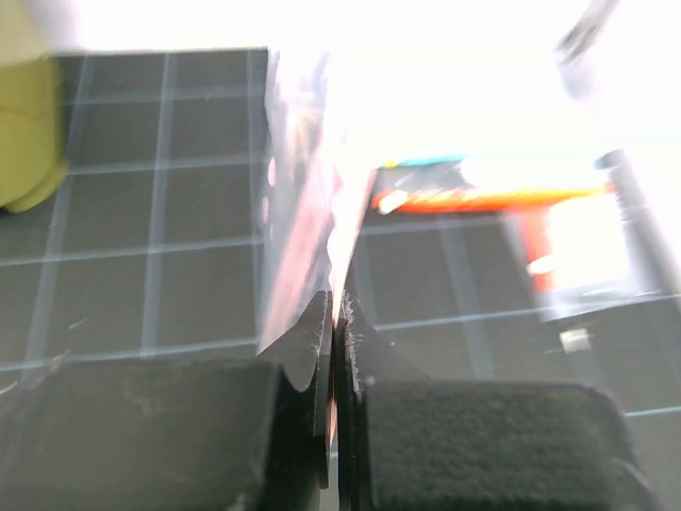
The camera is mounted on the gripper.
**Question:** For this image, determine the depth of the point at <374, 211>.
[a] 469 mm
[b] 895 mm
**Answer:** a

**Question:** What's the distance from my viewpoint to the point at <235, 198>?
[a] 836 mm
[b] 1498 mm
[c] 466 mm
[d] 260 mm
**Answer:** c

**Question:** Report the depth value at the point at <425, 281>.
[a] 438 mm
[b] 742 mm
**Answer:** a

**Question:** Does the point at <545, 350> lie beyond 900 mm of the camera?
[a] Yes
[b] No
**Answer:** b

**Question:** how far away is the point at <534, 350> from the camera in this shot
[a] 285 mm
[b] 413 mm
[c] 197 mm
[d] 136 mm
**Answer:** b

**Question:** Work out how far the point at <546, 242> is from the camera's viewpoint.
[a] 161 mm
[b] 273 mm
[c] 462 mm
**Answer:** c

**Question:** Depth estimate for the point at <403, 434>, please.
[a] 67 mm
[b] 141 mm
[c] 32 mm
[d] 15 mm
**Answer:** c

